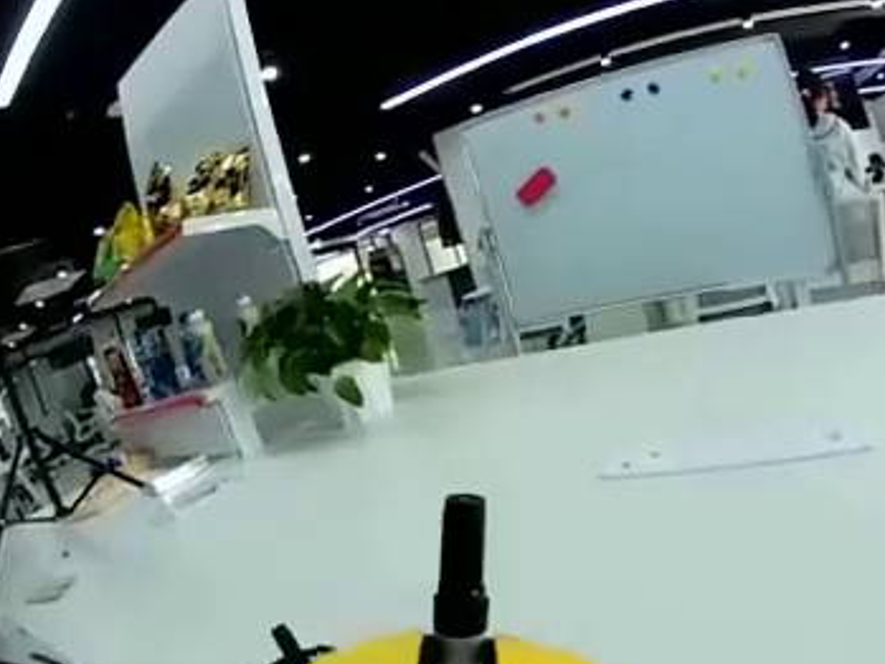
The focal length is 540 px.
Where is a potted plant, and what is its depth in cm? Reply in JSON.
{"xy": [323, 338], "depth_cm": 95.2}
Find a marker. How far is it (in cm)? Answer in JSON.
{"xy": [457, 604], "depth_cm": 11.5}
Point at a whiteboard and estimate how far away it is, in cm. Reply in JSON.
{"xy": [688, 188], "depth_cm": 114.3}
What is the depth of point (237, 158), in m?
1.177
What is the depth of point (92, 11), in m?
1.727
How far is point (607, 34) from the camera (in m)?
3.939
